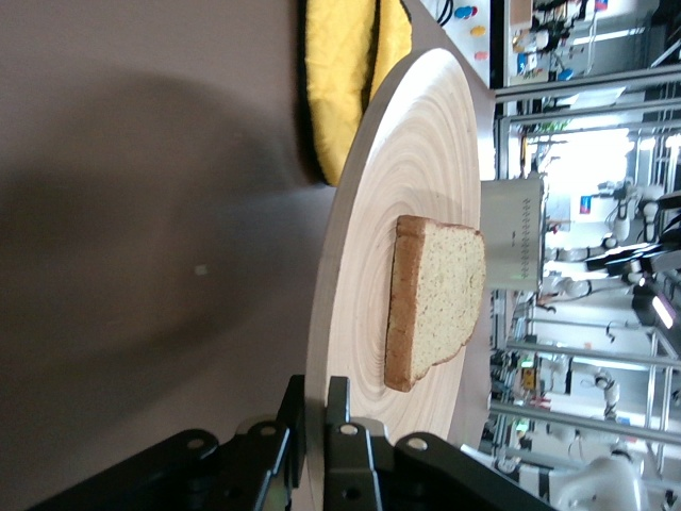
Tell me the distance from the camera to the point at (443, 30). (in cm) Roughly 75.9 centimeters from the viewpoint.
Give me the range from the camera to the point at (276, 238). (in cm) The camera is 31.2 centimeters from the point at (276, 238).
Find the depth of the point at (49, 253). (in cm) 16.9 centimeters, roughly.
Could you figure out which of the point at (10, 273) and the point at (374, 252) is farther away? The point at (374, 252) is further away.
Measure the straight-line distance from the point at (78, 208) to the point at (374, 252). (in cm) Looks like 14.6 centimeters.
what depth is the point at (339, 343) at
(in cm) I'd say 20.4 centimeters.
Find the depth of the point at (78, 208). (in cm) Its depth is about 17.9 centimeters.
